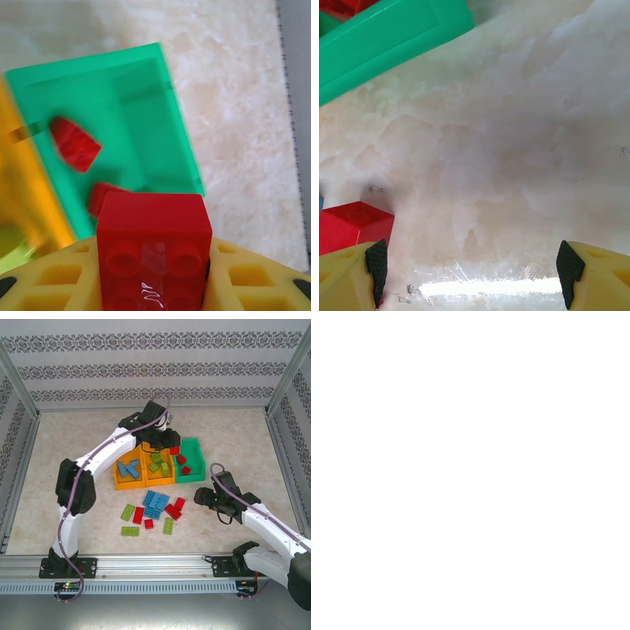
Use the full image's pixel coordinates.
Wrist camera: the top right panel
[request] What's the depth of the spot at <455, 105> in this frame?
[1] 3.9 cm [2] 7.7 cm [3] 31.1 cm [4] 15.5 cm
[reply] 4
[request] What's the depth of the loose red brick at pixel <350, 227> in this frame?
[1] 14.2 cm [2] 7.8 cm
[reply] 1
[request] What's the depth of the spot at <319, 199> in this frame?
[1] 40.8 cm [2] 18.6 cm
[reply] 2
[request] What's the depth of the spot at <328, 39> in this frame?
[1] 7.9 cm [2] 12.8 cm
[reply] 2
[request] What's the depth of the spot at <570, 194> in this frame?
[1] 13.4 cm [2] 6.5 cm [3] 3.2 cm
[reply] 1
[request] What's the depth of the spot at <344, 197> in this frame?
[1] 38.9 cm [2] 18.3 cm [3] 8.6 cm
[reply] 2
